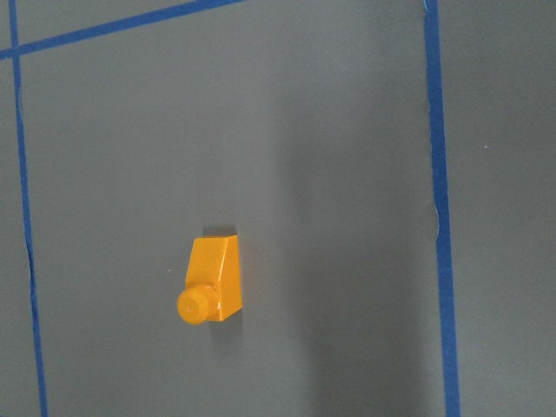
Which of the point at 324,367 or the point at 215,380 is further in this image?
the point at 215,380

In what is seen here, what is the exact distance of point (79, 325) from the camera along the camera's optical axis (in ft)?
1.324

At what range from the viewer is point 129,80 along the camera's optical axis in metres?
0.371

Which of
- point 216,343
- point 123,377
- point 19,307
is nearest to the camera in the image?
point 216,343

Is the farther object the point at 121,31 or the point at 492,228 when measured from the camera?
the point at 121,31

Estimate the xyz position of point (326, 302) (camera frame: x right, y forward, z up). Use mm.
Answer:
(38, 321, -76)

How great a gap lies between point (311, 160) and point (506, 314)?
0.178 metres

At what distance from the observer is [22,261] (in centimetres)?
42.4

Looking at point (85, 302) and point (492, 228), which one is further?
point (85, 302)

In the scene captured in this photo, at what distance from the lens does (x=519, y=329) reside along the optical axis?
0.277 meters

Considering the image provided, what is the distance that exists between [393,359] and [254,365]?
0.384 ft

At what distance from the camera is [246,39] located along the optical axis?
0.333 metres

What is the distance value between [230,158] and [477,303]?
0.220 meters

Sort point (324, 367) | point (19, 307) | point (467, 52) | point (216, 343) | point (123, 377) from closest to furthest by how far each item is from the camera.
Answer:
point (467, 52) < point (324, 367) < point (216, 343) < point (123, 377) < point (19, 307)

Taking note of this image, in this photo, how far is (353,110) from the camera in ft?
1.008

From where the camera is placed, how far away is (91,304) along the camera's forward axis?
1.302ft

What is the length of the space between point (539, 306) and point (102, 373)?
1.267ft

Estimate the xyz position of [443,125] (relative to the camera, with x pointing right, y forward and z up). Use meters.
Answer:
(0.118, 0.287, 0.058)

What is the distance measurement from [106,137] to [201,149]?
103 millimetres

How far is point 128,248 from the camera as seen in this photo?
38.0cm

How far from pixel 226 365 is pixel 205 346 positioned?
2.5cm

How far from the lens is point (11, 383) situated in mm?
438

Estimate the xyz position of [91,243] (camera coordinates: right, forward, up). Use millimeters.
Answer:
(-184, 394, -36)
